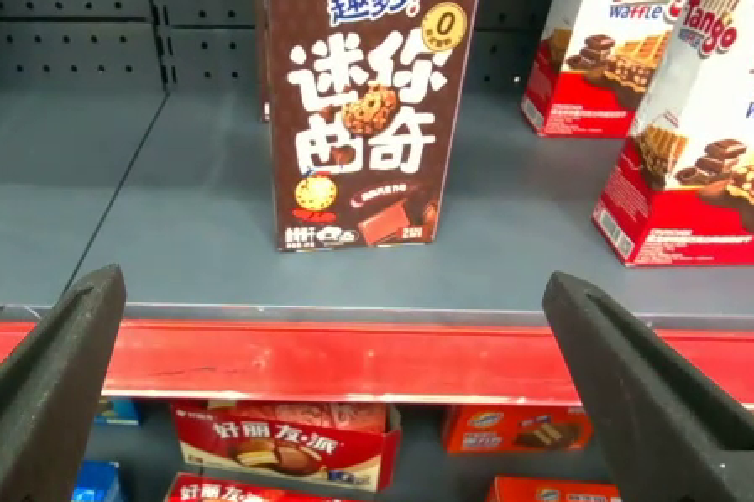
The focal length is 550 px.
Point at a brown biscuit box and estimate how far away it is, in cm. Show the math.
Position in the image: (365, 116)
Edge pixels: (271, 125), (452, 125)
Size in the image = 452 - 271 = 181 px
Actual size ~ 8.8 cm
Distance from the camera = focal length * actual size / size in the image = 550 * 8.8 / 181 = 26.7 cm
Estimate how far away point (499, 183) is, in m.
0.36
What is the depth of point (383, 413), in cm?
57.8
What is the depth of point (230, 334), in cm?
26.6
